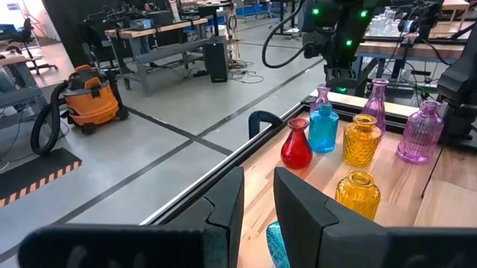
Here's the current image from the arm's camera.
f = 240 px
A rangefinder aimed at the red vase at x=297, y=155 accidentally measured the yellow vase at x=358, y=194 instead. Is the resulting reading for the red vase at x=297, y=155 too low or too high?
too low
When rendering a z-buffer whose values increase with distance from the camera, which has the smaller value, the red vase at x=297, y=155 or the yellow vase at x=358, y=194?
the yellow vase
